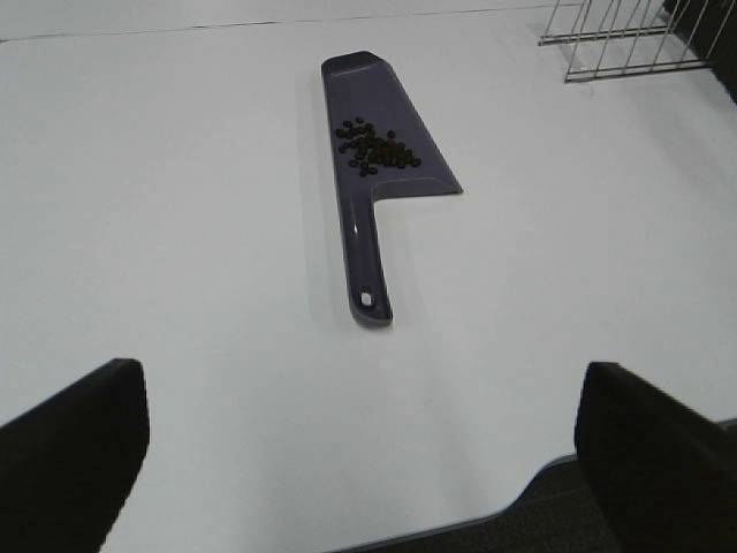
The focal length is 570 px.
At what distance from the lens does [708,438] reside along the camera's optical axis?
88 millimetres

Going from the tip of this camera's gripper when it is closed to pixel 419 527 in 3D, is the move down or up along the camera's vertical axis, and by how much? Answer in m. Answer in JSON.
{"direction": "down", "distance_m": 0.129}

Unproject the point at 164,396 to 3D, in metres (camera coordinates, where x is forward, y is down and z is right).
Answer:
(0.380, 0.096, -0.134)

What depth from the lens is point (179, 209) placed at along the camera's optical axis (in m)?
0.487

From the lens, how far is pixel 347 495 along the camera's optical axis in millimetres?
344

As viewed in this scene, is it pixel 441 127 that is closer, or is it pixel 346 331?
pixel 346 331

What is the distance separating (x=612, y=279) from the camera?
1.501 ft

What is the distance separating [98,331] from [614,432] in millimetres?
385

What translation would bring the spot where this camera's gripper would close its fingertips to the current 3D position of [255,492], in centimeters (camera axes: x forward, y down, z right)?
(22.4, 11.3, -6.7)

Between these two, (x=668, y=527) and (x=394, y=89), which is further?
(x=394, y=89)

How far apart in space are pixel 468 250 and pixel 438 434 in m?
0.161

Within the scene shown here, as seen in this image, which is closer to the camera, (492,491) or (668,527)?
(668,527)

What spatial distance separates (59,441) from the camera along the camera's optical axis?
87mm

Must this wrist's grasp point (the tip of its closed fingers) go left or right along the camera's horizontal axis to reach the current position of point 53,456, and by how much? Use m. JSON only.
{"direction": "left", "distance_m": 0.047}

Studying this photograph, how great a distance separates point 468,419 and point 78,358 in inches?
10.57

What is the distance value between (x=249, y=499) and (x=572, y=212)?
351 mm

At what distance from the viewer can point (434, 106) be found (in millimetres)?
595

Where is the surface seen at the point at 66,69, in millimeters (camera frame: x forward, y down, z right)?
(605, -192, -316)

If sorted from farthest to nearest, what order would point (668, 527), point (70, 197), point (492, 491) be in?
point (70, 197) > point (492, 491) > point (668, 527)

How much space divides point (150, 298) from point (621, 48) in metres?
0.594

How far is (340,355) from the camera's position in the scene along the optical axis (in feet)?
1.324

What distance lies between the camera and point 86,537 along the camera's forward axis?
97 mm

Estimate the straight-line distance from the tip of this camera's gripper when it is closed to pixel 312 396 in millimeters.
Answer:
273

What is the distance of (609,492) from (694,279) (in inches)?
16.34

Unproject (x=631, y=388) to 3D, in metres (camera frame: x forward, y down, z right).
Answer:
(0.104, 0.025, 0.048)

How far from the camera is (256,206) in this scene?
492mm

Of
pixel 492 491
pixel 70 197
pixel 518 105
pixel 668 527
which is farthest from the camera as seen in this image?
pixel 518 105
